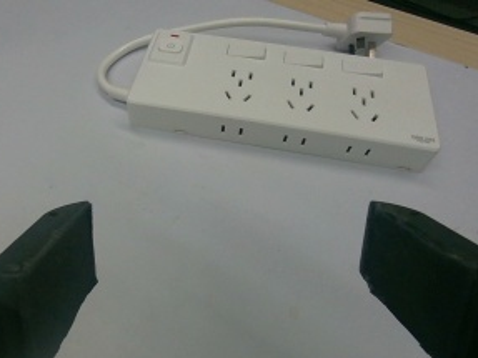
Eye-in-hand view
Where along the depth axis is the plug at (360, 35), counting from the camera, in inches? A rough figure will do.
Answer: 12 in
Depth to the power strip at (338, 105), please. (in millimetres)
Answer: 251 mm
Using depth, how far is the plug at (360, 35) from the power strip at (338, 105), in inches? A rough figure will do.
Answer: 4 in
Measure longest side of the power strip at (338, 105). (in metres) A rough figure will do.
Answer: 0.21 m
